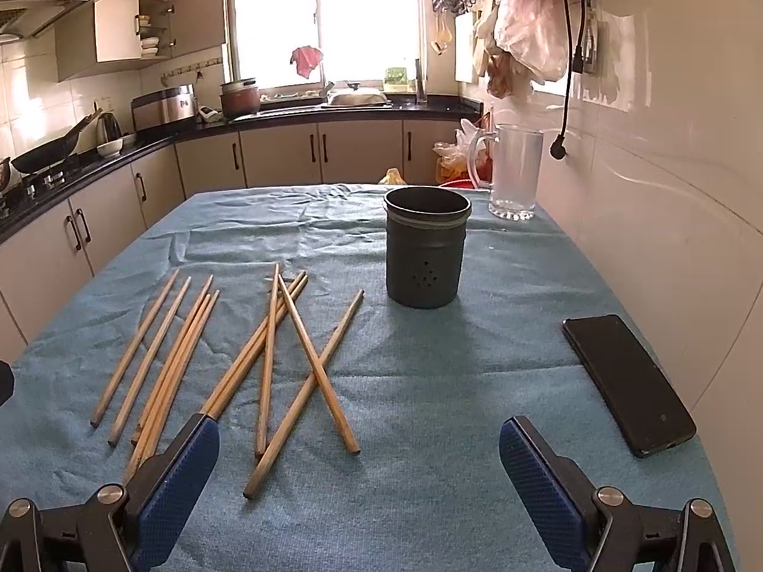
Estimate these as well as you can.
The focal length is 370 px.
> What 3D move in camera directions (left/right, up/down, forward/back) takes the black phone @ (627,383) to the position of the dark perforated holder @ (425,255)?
16.7 centimeters to the left, 11.1 centimeters up and 7.5 centimeters forward
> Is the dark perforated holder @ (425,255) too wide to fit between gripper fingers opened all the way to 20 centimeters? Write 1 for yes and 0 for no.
0
